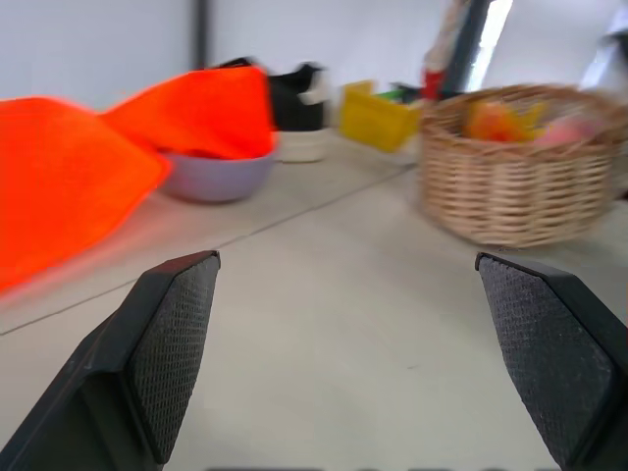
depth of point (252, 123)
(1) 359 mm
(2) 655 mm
(1) 359 mm
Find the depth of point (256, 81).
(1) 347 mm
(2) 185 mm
(1) 347 mm
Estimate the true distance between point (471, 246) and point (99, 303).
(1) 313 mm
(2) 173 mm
(1) 313 mm
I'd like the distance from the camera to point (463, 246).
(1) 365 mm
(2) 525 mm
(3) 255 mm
(1) 365 mm
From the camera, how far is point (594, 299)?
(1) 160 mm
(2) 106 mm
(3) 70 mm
(3) 70 mm
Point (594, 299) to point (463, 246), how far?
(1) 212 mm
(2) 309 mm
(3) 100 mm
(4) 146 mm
(2) 309 mm
